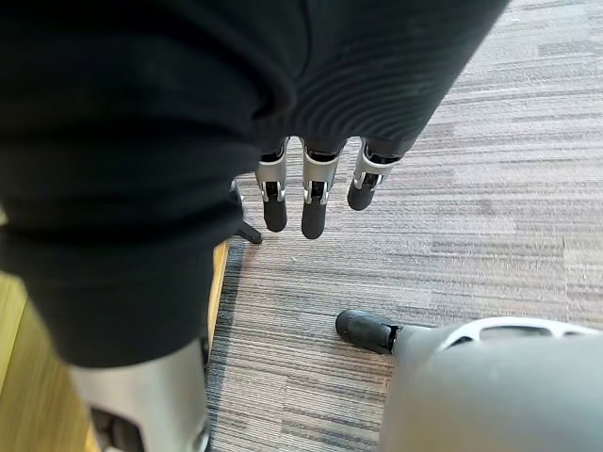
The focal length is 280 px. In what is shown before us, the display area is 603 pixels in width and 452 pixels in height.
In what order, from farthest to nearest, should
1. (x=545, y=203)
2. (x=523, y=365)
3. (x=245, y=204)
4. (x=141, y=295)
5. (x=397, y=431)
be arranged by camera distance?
(x=245, y=204) → (x=545, y=203) → (x=397, y=431) → (x=523, y=365) → (x=141, y=295)

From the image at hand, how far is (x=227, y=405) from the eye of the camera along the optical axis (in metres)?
0.560

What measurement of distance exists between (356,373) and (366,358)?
0.106 ft

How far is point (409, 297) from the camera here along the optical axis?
0.508 m

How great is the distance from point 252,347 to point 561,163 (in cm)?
65.6

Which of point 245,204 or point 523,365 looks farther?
point 245,204

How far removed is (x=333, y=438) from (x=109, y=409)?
55.0 cm

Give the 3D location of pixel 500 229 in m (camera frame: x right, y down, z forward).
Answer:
(0.359, -0.013, 0.490)

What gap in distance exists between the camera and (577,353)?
0.109 metres

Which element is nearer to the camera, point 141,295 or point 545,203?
point 141,295

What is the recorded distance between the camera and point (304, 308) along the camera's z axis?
559 mm

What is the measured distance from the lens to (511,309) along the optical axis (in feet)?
1.502

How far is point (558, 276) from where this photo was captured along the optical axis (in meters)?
0.448

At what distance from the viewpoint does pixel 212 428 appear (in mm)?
557

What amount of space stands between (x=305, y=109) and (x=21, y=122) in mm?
50

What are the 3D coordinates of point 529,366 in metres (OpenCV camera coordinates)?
(0.095, 0.052, 0.113)

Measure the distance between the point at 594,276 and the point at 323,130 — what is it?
590 millimetres

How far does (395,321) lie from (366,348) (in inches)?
2.81

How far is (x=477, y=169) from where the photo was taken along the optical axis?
0.525 meters

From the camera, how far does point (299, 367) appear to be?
0.535 m

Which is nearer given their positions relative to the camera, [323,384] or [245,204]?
[323,384]

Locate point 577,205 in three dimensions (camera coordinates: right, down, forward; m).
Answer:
(0.470, -0.052, 0.462)

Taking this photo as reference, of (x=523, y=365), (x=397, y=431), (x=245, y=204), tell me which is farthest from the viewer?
(x=245, y=204)
